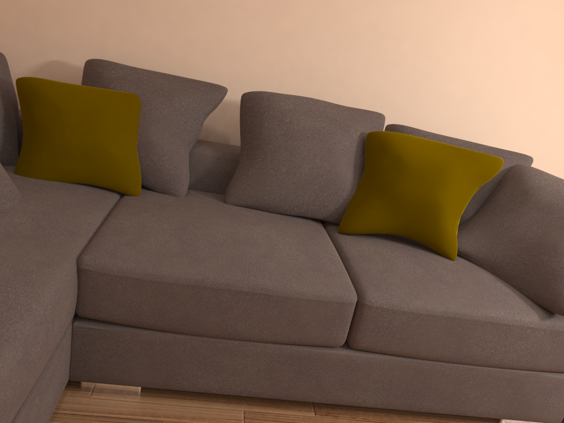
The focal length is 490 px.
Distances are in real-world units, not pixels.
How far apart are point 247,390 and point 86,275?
738 mm

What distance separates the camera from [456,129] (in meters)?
3.11

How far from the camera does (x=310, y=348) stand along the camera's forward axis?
1.84 m

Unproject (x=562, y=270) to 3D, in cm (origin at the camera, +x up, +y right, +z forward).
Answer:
(-24, 111, 194)

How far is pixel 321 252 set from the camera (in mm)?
2041

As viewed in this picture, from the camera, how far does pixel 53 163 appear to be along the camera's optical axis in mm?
2171

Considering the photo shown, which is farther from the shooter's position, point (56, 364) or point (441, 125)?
point (441, 125)

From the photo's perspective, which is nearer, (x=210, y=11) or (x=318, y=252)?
(x=318, y=252)

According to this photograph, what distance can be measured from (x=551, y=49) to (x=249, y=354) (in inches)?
103

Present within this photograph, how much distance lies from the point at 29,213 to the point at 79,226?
0.18 m

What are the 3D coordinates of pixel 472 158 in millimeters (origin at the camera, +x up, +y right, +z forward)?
(245, 887, 2276)

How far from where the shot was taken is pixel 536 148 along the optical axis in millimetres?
3204

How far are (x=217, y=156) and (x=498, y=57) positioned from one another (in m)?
1.83

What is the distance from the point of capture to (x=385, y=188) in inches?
89.2

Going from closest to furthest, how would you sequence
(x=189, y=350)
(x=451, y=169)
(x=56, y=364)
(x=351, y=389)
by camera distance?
(x=56, y=364) < (x=189, y=350) < (x=351, y=389) < (x=451, y=169)

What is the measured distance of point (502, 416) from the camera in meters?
2.03

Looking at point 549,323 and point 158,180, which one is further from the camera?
point 158,180

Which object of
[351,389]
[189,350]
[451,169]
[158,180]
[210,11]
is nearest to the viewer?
[189,350]

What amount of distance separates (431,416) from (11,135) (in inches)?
90.4

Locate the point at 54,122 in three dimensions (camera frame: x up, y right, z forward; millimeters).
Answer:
(397, -1017, 2180)

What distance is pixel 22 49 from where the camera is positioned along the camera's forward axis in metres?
2.71

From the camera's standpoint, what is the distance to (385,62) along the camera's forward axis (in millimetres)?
2923

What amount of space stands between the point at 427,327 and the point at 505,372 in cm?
43
